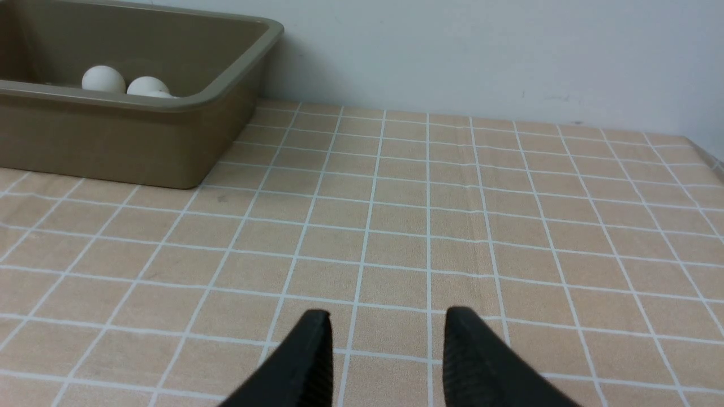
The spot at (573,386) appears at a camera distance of 29.7 centimetres.
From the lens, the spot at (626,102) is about 57.1 centimetres away.
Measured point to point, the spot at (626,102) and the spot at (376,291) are 39.8 centimetres apart.
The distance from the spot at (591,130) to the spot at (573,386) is 37.2 centimetres.
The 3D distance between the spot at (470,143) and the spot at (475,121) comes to 5.6 centimetres.
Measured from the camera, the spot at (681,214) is 45.5 centimetres away.
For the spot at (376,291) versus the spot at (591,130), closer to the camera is the spot at (376,291).
